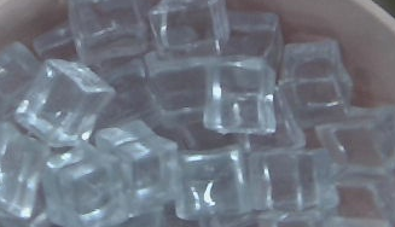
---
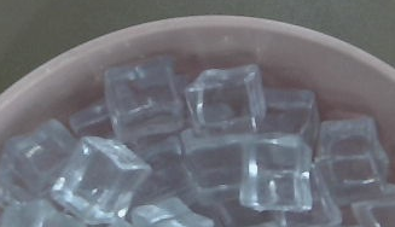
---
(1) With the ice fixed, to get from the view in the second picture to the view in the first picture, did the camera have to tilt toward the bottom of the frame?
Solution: yes
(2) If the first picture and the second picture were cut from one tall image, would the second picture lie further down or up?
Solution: up
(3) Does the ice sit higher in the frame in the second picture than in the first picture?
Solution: no
